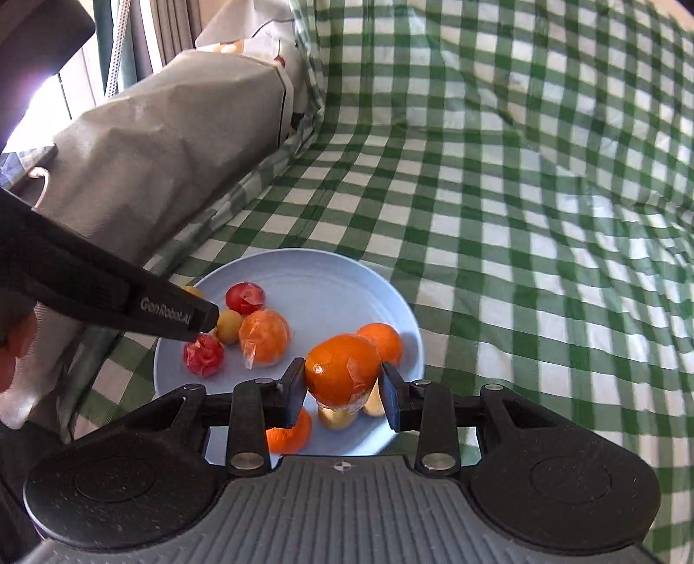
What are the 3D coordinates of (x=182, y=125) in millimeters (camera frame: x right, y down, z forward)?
(-179, -182, 288)

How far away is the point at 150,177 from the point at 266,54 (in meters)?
0.31

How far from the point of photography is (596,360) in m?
0.23

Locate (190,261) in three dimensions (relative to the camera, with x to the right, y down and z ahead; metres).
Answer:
(-0.163, -0.032, 0.311)

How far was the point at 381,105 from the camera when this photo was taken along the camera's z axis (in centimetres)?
47.7

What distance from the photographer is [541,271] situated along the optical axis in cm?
30.6

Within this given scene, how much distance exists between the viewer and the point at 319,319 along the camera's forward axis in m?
0.26

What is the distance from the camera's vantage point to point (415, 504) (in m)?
0.05

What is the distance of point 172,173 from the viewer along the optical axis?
0.29 m

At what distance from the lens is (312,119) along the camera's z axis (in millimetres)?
468

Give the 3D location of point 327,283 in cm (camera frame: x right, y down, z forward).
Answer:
(-1.6, -0.7, 28.1)

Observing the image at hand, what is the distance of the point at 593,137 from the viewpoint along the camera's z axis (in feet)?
1.22

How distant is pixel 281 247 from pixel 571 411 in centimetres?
31.5

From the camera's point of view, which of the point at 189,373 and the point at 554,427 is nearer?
the point at 554,427

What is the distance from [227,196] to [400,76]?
0.34 m

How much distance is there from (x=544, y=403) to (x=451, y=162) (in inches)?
14.10

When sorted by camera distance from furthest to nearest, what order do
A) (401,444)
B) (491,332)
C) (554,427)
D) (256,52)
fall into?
(256,52) → (491,332) → (401,444) → (554,427)

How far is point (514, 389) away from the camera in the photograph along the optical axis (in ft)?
0.73

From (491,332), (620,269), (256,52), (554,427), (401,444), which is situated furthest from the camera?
(256,52)

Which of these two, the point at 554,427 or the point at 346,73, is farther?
the point at 346,73

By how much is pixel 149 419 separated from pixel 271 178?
1.249ft

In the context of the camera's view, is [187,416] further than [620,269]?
No

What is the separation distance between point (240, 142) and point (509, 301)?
362mm
